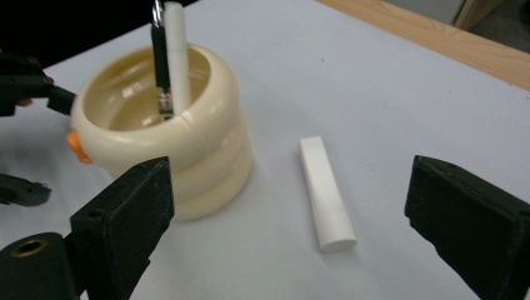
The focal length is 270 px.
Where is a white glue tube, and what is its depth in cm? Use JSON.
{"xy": [338, 240], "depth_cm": 17.0}
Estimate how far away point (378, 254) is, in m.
0.185
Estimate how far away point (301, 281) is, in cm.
18.0
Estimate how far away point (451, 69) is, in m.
0.285
